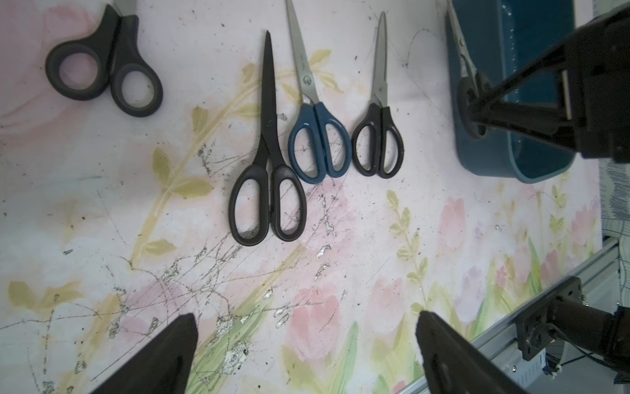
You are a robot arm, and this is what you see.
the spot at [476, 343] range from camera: 35.5 cm
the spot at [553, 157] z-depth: 33.1 cm
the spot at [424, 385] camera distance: 31.0 cm
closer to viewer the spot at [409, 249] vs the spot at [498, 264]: The spot at [409, 249]
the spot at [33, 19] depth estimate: 14.4 cm
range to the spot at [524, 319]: 38.8 cm
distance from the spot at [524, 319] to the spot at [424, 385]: 20.9 cm
